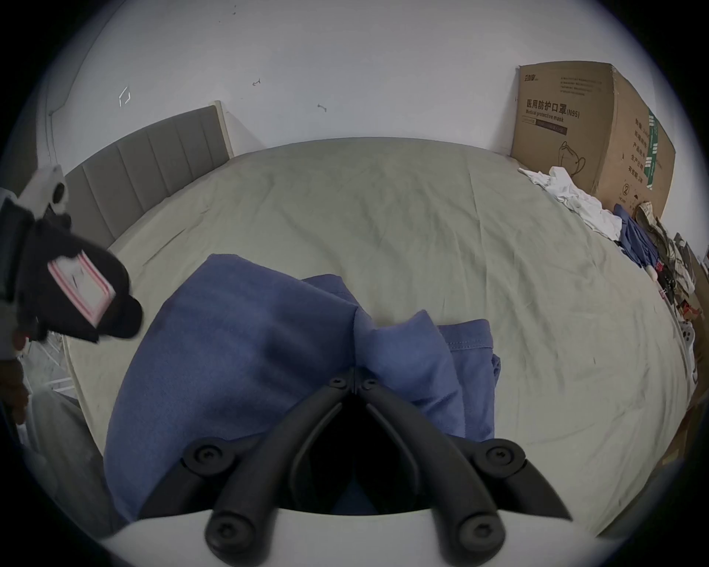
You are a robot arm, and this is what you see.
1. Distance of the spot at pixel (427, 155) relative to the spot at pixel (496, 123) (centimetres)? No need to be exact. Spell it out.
Sixty-one centimetres
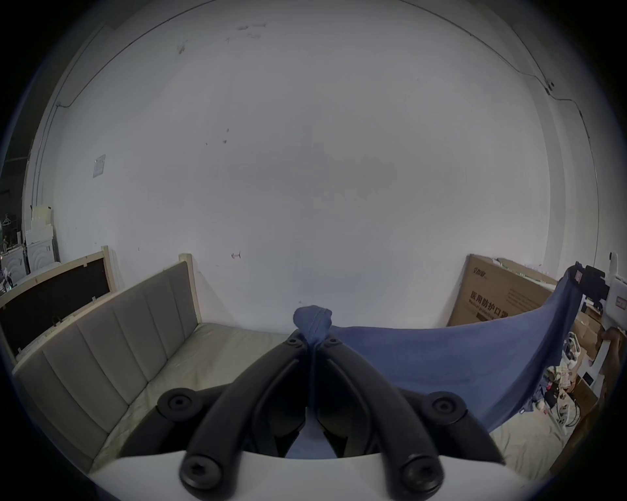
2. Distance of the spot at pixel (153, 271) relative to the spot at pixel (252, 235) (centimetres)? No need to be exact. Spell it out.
Seventy-two centimetres
